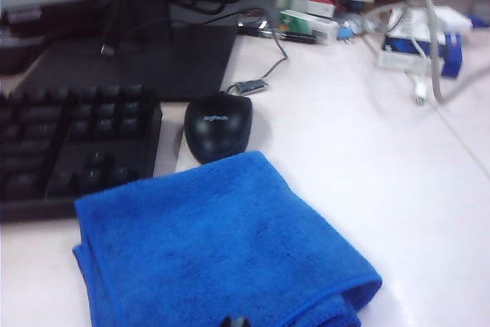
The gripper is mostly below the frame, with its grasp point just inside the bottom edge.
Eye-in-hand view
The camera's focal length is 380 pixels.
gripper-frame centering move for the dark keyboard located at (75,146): 147 millimetres to the left; 47 millimetres down.
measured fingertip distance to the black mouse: 237 millimetres.
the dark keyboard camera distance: 297 millimetres.
